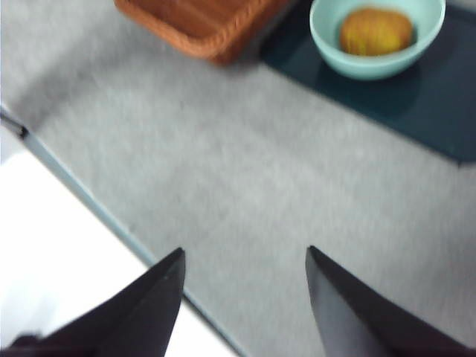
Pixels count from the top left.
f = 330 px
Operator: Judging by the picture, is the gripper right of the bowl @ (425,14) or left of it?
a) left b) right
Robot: a) left
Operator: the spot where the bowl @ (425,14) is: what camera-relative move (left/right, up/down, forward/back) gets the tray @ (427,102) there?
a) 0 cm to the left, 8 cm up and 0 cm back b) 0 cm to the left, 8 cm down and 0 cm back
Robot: a) 0 cm to the left, 8 cm up and 0 cm back
